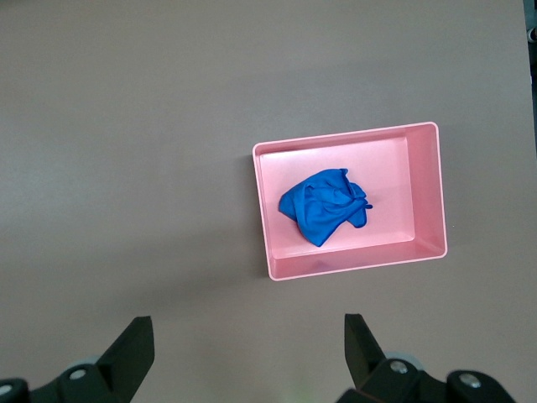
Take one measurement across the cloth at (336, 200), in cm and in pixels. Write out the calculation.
Physical size ≈ 14.3 cm
Edge pixels: (298, 224), (360, 187)
Size in the image = √((360 - 298)² + (224 - 187)²) = 72 px
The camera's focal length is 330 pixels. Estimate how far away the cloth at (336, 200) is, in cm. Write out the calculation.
Depth = focal length × physical size / size in the image = 330 × 14.3 / 72 = 65.5 cm
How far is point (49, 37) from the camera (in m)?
0.62
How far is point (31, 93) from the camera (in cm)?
62.6
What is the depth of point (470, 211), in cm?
67.4
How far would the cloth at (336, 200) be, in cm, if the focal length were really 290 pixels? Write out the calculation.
Depth = focal length × physical size / size in the image = 290 × 14.3 / 72 = 57.6 cm
